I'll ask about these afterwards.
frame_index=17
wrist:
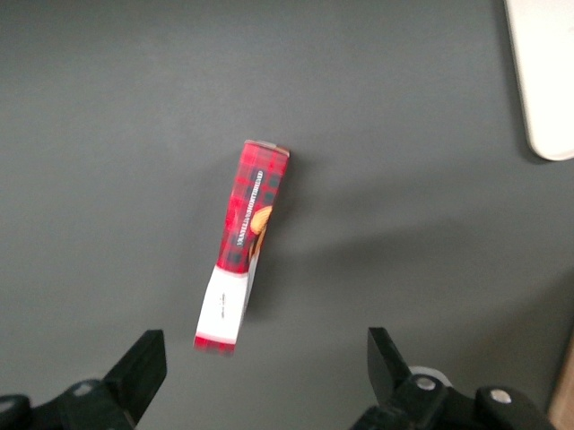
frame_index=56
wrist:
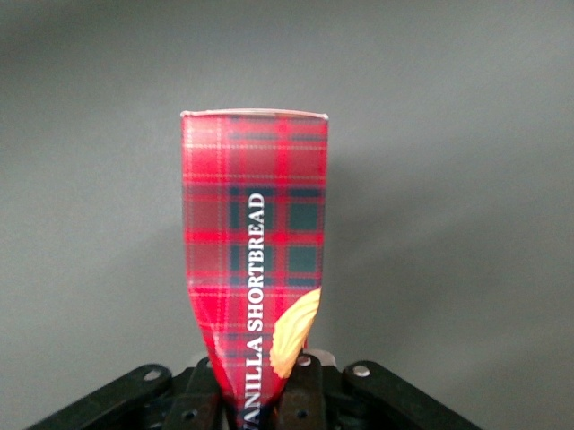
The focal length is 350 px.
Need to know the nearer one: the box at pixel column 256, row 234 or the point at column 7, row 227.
The box at pixel column 256, row 234.
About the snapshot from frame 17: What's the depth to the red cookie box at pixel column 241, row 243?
31.7 centimeters.
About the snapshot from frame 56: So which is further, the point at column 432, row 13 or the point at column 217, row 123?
The point at column 432, row 13.
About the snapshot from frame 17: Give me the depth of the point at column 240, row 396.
47.0 centimeters.
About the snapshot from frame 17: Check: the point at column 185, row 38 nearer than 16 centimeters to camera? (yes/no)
No.
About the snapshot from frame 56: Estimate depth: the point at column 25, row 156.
31.5 centimeters.
